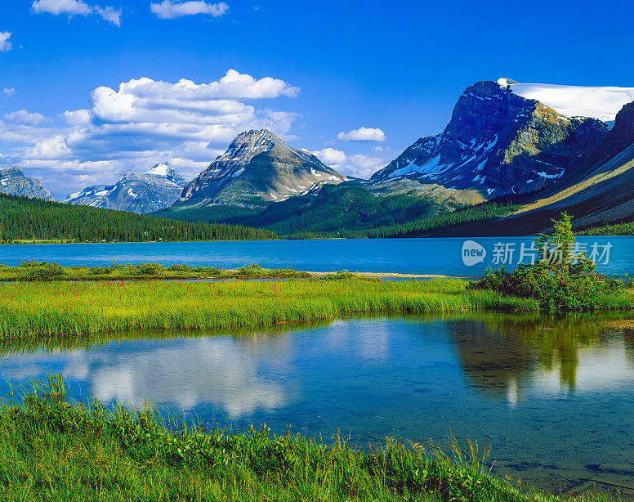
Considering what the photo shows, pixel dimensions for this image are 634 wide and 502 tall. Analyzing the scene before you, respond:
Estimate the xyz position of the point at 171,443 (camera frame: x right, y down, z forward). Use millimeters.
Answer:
(-3752, 4957, 13300)

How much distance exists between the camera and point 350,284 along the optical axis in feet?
179

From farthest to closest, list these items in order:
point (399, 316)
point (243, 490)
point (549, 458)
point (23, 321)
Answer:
point (399, 316) > point (23, 321) > point (549, 458) > point (243, 490)

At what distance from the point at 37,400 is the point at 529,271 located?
3785cm

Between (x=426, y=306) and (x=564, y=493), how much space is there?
31.2 metres

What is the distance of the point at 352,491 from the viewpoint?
11.1 metres

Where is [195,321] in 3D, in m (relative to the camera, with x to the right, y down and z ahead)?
(-8.42, 4.92, 35.93)

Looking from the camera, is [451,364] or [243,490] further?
[451,364]

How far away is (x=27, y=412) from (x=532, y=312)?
3675 cm

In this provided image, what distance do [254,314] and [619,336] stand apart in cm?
2385

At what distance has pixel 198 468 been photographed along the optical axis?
12.0 meters

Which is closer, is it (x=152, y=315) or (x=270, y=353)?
(x=270, y=353)

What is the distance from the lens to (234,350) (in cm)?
2884

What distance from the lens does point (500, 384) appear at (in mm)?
21706

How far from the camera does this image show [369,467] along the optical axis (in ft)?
41.2

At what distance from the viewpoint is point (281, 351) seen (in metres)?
28.4

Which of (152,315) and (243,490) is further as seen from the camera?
(152,315)

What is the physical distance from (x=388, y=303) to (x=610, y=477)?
30.7 meters

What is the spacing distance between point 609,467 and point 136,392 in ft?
54.6

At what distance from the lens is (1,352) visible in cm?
2848

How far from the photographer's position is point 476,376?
23.3 meters

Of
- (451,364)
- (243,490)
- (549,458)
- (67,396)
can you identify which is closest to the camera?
(243,490)

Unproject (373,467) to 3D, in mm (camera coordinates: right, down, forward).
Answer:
(1359, 5178, 12378)
